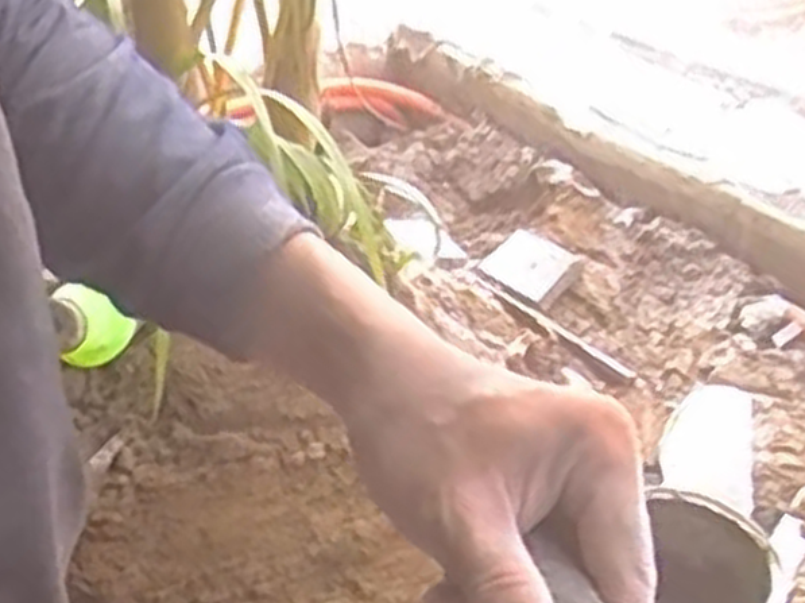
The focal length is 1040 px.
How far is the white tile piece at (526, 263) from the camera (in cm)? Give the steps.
Opposite edges: (495, 248), (567, 287)
Actual size ≈ 8.5 cm
Size in pixels = √((567 - 495)² + (287 - 248)²) = 82 px
Depth = focal length × actual size / size in pixels = 1040 × 8.5 / 82 = 107.8 cm
